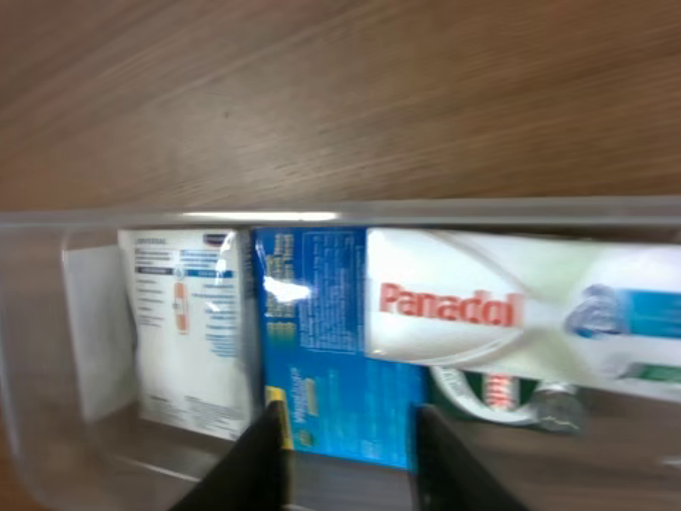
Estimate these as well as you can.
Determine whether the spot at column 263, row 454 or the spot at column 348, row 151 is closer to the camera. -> The spot at column 263, row 454
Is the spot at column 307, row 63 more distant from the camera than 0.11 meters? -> Yes
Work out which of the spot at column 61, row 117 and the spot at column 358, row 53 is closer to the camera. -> The spot at column 358, row 53
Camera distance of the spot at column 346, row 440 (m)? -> 0.213 meters
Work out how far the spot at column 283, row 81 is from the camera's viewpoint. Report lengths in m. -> 0.240 meters
